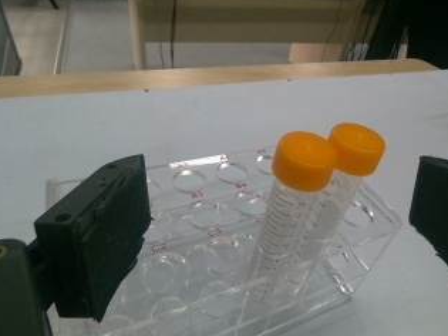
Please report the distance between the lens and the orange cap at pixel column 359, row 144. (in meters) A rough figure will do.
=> Close to 0.11 meters.
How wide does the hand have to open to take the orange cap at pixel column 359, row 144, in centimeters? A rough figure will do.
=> It's about 2 centimeters across.
